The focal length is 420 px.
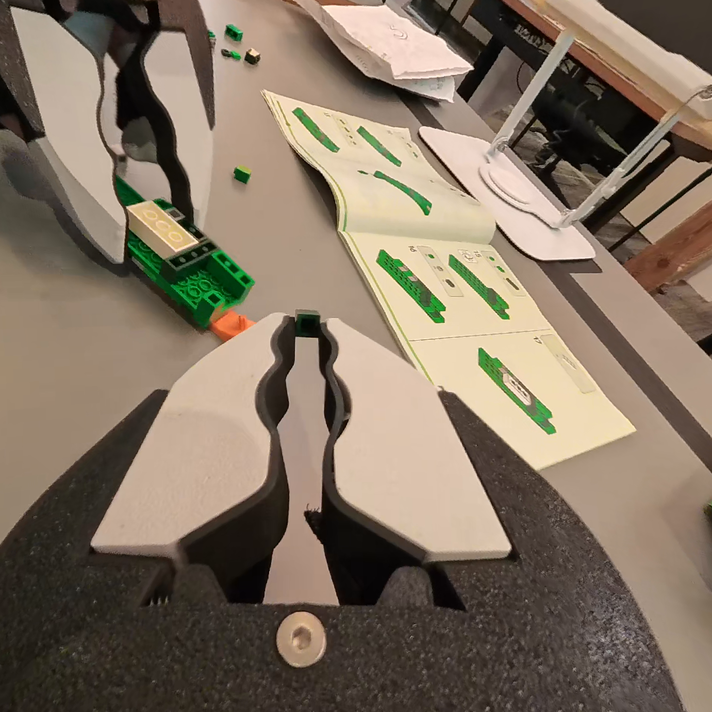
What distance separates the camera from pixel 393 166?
0.417m

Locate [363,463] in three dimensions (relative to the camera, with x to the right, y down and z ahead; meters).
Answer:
(0.001, 0.020, 0.078)

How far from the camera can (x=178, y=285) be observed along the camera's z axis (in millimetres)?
186

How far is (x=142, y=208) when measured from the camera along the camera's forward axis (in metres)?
0.188

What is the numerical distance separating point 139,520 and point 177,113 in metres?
0.190

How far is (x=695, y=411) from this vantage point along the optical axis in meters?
0.415

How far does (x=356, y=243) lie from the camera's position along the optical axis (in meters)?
0.306

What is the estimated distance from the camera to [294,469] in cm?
18.4

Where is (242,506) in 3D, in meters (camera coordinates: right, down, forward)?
(-0.019, 0.025, 0.067)

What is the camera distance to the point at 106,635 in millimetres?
46

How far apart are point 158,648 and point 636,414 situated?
0.396 metres

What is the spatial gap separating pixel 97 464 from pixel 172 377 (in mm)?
114

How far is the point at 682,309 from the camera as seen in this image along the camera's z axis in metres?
2.880

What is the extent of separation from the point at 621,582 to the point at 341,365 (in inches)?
2.52

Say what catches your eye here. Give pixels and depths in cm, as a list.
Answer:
- open instruction booklet [453, 286]: 33.7 cm
- small dark green brick [306, 321]: 13.9 cm
- build [201, 281]: 19.4 cm
- crumpled paper bag [389, 45]: 50.8 cm

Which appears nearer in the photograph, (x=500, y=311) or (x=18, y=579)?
(x=18, y=579)

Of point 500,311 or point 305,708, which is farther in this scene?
point 500,311
